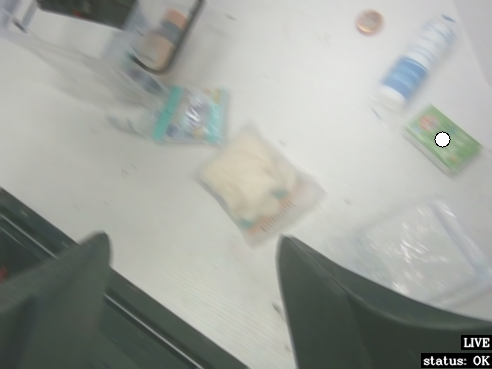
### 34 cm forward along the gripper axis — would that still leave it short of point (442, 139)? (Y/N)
N

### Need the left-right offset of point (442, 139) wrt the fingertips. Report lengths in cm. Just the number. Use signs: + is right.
22.3

